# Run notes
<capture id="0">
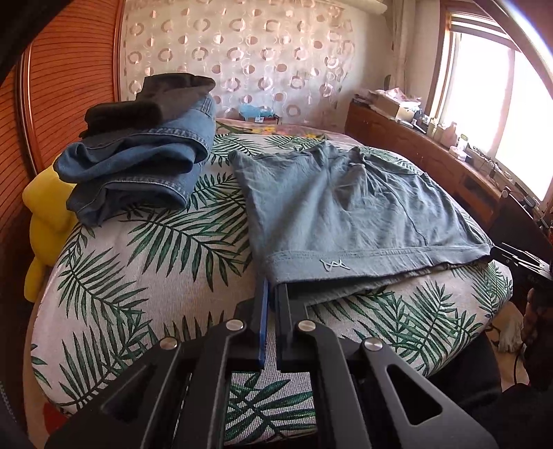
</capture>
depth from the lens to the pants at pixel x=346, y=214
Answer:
226 mm
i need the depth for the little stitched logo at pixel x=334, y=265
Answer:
155 mm
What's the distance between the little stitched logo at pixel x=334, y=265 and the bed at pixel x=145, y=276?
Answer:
149 mm
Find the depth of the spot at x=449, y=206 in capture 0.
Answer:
294 mm
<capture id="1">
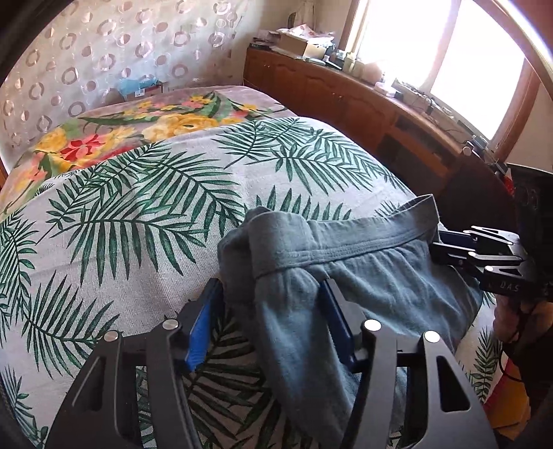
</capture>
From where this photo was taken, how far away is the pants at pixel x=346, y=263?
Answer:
128 mm
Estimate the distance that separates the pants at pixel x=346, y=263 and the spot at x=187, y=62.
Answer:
1921 mm
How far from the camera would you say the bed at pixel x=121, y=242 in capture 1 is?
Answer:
128 mm
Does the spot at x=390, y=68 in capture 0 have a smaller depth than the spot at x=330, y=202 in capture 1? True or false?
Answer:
false
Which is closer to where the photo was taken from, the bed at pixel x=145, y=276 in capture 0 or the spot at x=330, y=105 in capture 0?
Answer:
the bed at pixel x=145, y=276 in capture 0
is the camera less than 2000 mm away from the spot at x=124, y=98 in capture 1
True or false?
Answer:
true
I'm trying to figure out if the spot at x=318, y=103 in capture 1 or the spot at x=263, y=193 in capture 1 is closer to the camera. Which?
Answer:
the spot at x=263, y=193 in capture 1
